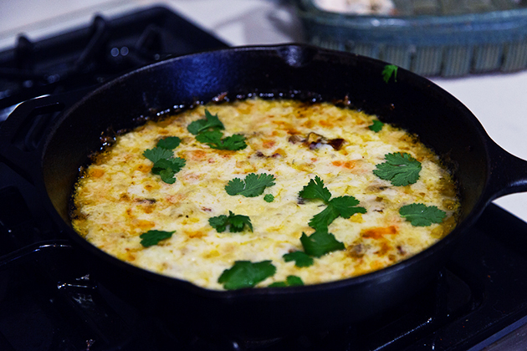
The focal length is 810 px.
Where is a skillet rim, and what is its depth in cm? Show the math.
Location: (282, 291)
Edge pixels: (44, 197), (489, 167)
Apparent size = sqrt((489 - 44)^2 + (197 - 167)^2) = 446 px
True size ≈ 23.2 cm
Distance = focal length * true size / apparent size = 810 * 23.2 / 446 = 42.1 cm
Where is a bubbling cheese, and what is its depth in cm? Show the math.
Location: (276, 222)
Edge pixels: (75, 199), (453, 185)
Apparent size = sqrt((453 - 75)^2 + (199 - 185)^2) = 378 px
True size ≈ 25.2 cm
Distance = focal length * true size / apparent size = 810 * 25.2 / 378 = 54.0 cm
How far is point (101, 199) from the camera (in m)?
0.543
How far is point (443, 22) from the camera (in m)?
0.707
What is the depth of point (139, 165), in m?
0.576
